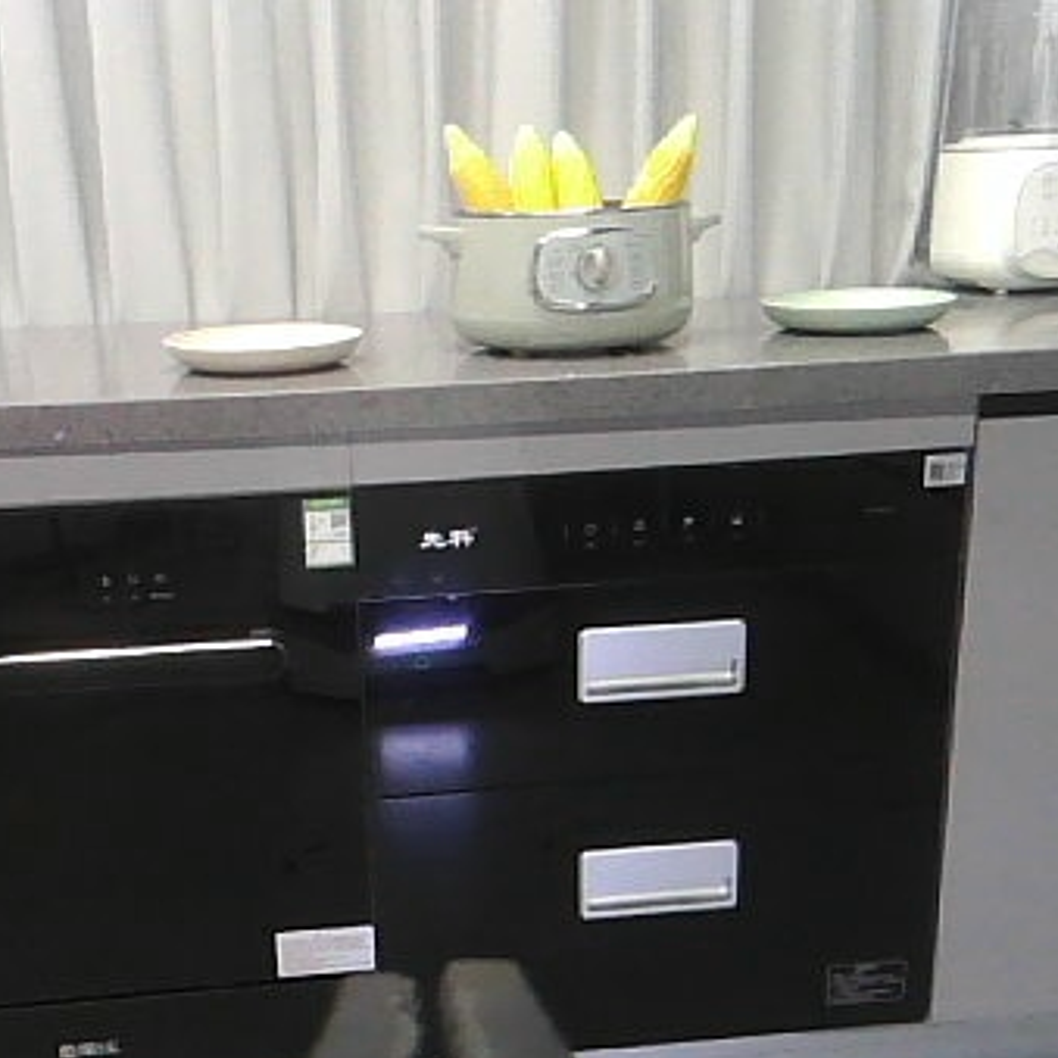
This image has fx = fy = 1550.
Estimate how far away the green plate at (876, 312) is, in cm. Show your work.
True size ≈ 17.7 cm
Opposite edges: (766, 312), (947, 312)
Size in the image = 947 - 766 = 181 px
Distance = focal length × true size / size in the image = 1550 × 17.7 / 181 = 151.6 cm
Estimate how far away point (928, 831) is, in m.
1.60
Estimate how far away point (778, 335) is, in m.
1.60
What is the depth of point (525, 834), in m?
1.55
